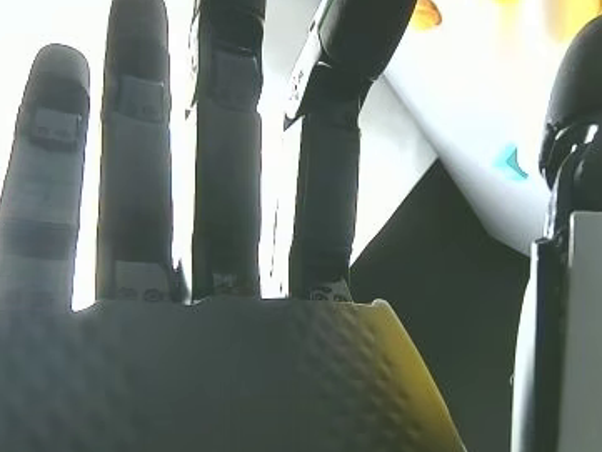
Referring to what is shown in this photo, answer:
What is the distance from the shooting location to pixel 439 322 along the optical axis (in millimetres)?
808

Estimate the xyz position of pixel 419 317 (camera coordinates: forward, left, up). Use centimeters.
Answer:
(79.4, -18.1, -14.0)

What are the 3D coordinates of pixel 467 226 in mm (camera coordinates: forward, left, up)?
(827, -263, 0)

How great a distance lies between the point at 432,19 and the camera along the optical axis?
1.456ft

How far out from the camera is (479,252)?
838 mm

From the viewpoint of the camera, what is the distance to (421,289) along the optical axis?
79.2 cm

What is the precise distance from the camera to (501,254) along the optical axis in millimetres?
852

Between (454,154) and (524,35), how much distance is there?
0.390 m

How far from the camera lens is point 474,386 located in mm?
812

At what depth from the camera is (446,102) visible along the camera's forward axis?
582mm

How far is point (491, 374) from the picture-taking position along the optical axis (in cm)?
82.4

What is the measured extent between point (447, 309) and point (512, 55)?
54.2 cm

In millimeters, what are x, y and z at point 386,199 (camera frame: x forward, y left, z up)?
(721, -116, 36)

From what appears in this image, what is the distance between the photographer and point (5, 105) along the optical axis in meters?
0.410
